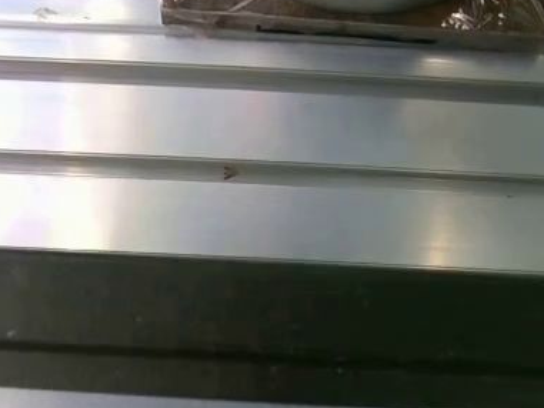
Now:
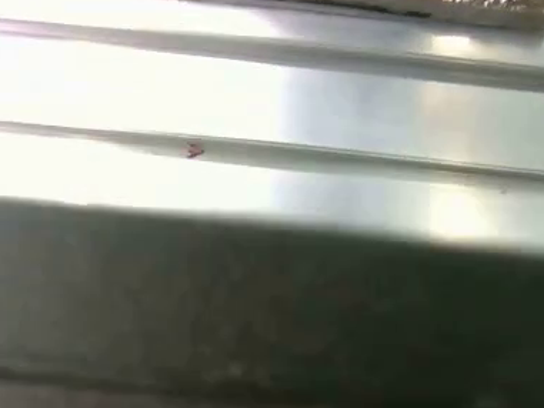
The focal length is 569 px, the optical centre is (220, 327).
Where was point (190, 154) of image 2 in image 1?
[225, 176]
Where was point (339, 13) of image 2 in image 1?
[353, 43]
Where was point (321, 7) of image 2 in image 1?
[337, 39]
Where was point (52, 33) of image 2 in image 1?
[100, 73]
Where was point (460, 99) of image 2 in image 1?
[464, 115]
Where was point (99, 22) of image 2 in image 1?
[141, 61]
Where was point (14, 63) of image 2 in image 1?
[68, 101]
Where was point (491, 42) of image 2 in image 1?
[491, 63]
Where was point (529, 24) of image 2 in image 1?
[524, 46]
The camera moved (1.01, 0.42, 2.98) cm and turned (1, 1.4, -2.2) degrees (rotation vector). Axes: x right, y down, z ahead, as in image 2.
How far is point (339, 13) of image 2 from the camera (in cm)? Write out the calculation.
Same point in image 1: (353, 43)
Lens distortion: small
Without the rotation = (353, 43) rotated by (-1, -1.4, 2.2) degrees = (348, 62)
Shift in y = 62 − 13 = 49 px
Pixels from centre = 62 − 327 = -265 px
Depth = (focal length × move down − pixels from centre × move ahead) / shift = (569 × 0.42 − (-265) × 2.98) / 49 = (238.98 − (-789.7)) / 49 = 1028.68 / 49 = 21.0 cm
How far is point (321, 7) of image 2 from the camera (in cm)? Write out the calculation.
Same point in image 1: (337, 39)
Lens distortion: small
Without the rotation = (337, 39) rotated by (-1, -1.4, 2.2) degrees = (332, 57)
Shift in y = 57 − 7 = 50 px
Pixels from centre = 57 − 327 = -270 px
Depth = (focal length × move down − pixels from centre × move ahead) / shift = (569 × 0.42 − (-270) × 2.98) / 50 = (238.98 − (-804.6)) / 50 = 1043.58 / 50 = 20.9 cm
